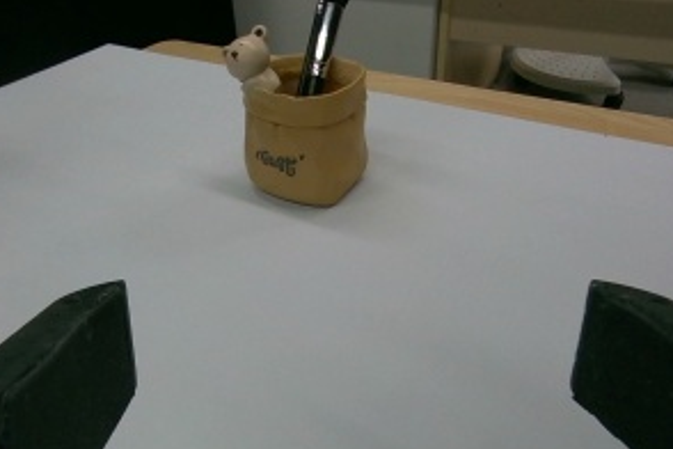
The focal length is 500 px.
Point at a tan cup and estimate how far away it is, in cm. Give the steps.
Position in the image: (307, 154)
Edge pixels: (246, 130), (362, 130)
Span in pixels = 362 - 246 = 116 px
Real span ≈ 7.5 cm
Depth = focal length × real span / span in pixels = 500 × 7.5 / 116 = 32.3 cm
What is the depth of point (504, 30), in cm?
134.2
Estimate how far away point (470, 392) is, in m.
0.217
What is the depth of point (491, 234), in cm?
29.8
